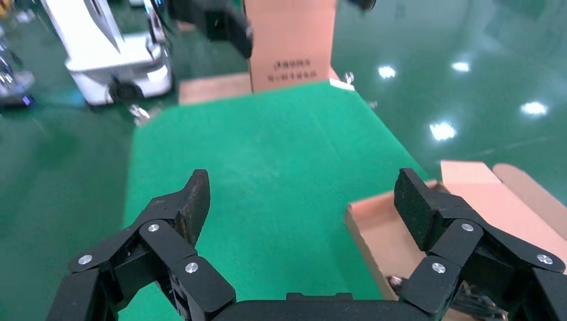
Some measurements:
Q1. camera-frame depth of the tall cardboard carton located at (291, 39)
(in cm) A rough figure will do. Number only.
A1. 138

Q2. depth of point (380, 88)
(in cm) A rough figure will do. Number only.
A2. 196

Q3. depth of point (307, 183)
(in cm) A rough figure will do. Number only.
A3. 59

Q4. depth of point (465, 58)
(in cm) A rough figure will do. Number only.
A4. 221

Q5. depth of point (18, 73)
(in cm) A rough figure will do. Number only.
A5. 244

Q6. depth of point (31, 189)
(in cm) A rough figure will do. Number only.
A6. 156

